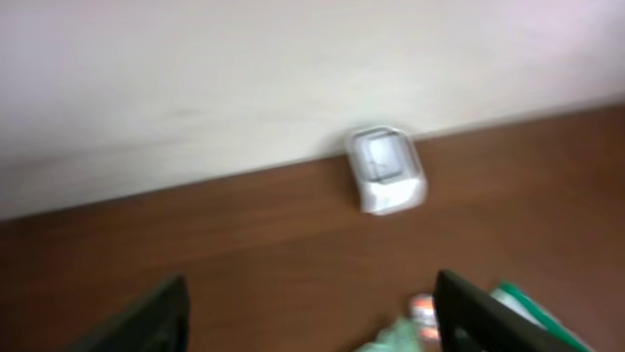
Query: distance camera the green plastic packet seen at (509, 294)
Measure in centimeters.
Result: Roughly 46.3 cm
